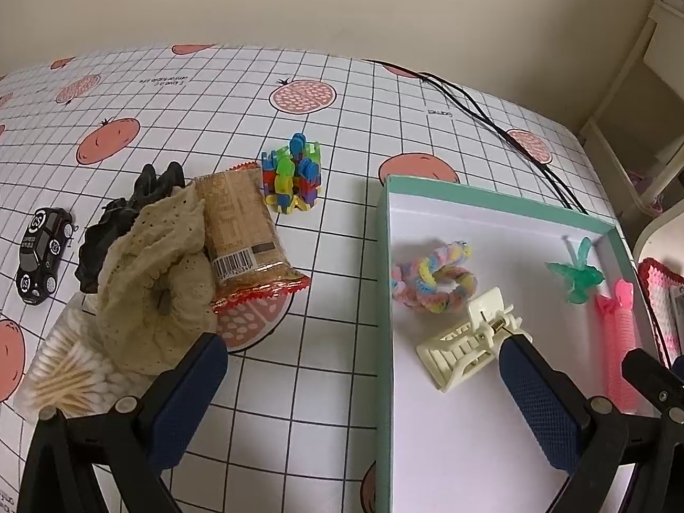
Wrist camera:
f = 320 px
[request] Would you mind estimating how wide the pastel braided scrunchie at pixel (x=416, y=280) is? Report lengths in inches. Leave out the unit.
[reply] 1.2
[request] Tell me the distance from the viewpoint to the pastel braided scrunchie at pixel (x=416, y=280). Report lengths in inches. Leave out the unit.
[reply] 6.6
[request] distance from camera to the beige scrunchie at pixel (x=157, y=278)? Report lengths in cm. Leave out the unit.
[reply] 13.9
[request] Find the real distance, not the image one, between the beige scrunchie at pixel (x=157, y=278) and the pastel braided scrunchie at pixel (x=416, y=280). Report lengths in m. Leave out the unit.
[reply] 0.135
